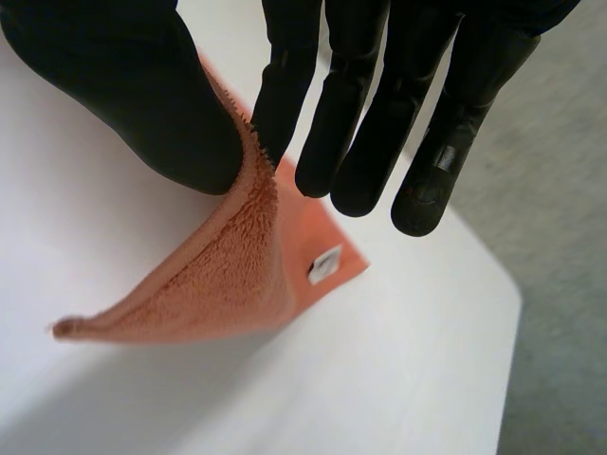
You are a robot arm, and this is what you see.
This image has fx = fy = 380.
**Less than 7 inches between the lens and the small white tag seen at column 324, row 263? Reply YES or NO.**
NO

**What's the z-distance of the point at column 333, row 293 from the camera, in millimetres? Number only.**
429

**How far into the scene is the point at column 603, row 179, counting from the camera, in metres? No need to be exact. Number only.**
0.60

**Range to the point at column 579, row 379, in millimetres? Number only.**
735

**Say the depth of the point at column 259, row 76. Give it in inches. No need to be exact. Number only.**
24

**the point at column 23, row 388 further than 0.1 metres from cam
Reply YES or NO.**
YES

